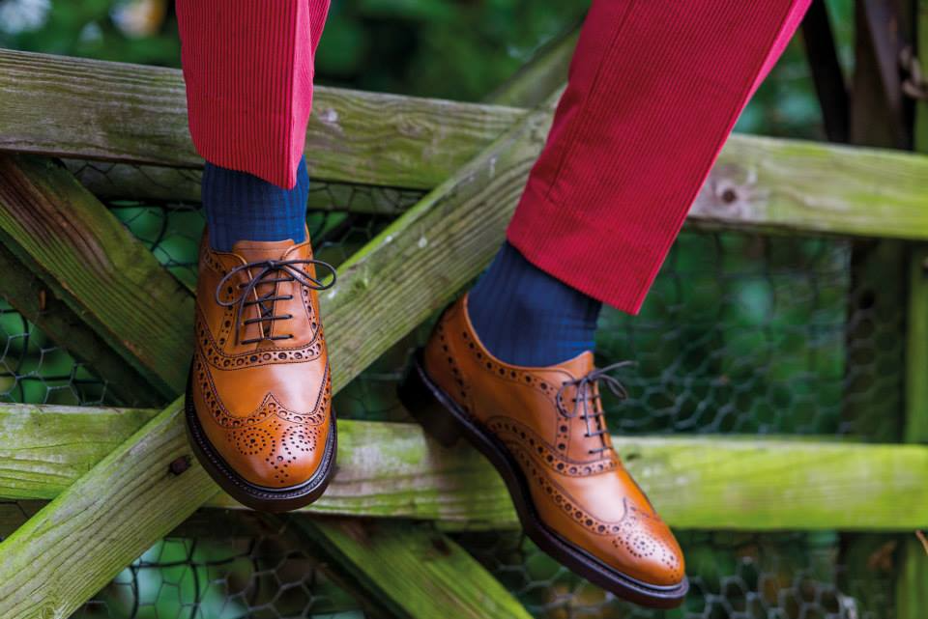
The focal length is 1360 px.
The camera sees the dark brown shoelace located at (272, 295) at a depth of 37.6 in.
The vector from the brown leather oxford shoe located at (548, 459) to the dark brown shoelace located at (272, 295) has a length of 9.8 in.
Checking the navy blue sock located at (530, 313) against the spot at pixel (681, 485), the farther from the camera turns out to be the spot at pixel (681, 485).
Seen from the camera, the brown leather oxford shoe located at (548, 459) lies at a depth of 40.8 in.
